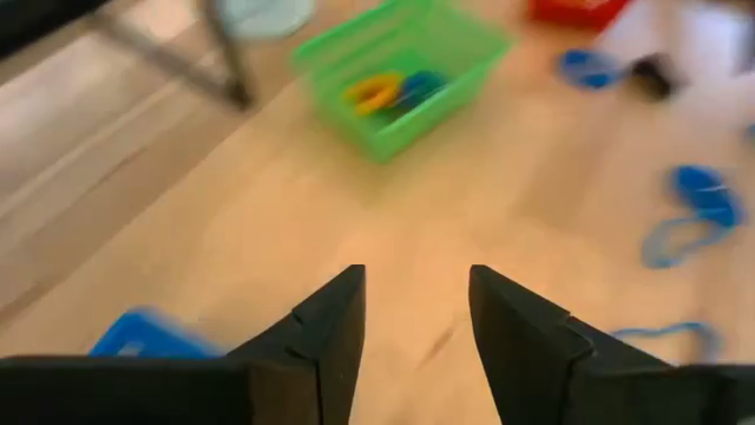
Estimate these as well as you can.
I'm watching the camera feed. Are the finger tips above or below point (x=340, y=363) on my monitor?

Above

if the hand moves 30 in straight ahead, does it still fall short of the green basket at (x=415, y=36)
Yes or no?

No

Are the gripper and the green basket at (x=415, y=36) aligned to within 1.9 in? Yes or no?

No

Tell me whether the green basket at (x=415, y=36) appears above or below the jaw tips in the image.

Above

